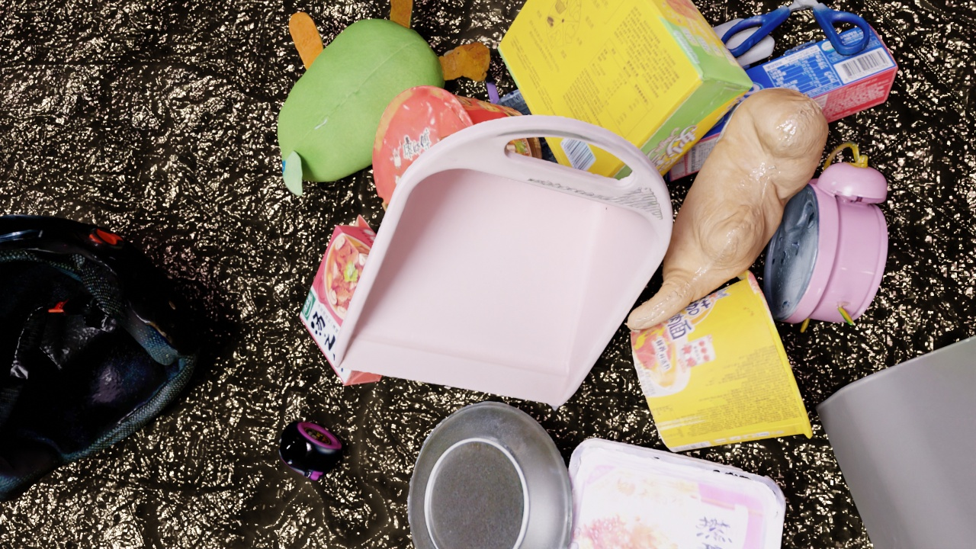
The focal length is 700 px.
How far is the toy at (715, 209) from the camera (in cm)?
57.2
